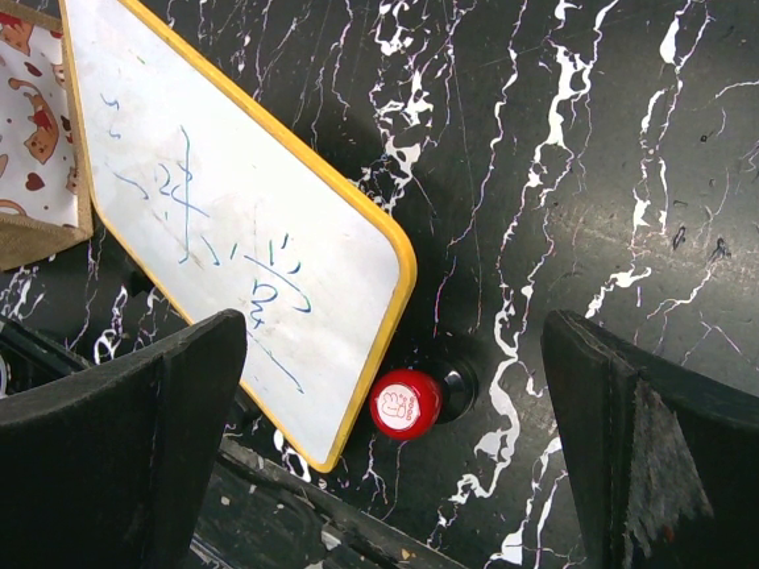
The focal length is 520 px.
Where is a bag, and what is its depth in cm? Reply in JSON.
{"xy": [45, 202], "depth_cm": 43.3}
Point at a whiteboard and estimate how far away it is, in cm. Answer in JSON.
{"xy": [232, 215], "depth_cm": 27.8}
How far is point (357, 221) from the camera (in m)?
0.212
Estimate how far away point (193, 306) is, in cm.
36.5
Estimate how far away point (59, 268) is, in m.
0.483
